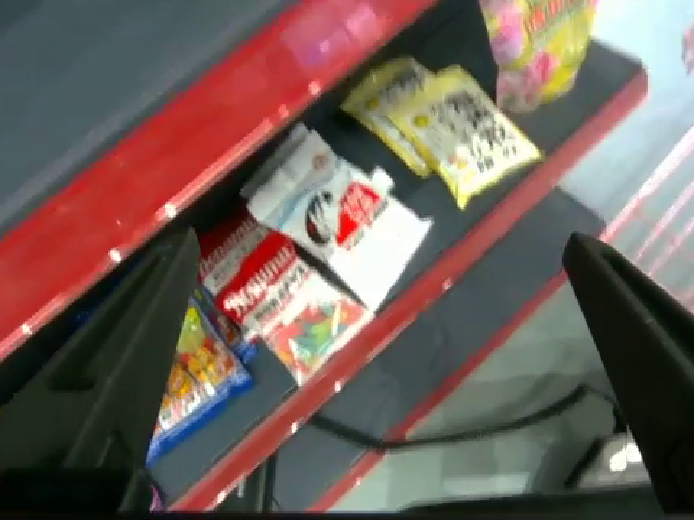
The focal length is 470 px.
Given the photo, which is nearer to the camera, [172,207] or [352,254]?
[172,207]

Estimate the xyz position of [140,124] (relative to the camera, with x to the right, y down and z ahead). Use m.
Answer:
(-0.096, -0.063, 0.221)

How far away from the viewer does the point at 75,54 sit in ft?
0.835

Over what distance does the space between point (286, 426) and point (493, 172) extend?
1.365 ft

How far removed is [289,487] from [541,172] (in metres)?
0.722

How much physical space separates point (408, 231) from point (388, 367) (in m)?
0.426

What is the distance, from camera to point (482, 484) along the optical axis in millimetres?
935

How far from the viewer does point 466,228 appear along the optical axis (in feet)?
1.992

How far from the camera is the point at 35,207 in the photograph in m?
0.215

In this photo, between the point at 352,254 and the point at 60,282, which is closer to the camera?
the point at 60,282

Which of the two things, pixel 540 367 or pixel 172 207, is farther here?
pixel 540 367

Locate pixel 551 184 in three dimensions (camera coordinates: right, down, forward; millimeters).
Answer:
(279, -102, 643)

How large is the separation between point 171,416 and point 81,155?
425 millimetres

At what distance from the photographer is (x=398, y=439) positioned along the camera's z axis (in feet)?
3.016

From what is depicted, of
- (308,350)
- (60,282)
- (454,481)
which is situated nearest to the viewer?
(60,282)

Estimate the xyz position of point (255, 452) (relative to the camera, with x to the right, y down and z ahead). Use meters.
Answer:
(-0.113, 0.241, 0.582)

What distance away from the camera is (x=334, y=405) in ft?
3.086

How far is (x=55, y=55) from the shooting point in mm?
260

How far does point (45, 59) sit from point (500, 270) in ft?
2.830

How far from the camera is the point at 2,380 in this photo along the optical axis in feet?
2.102

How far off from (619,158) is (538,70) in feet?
2.042

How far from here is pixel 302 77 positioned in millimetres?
244

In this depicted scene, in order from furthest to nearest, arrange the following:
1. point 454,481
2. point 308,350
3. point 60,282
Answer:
point 454,481 → point 308,350 → point 60,282
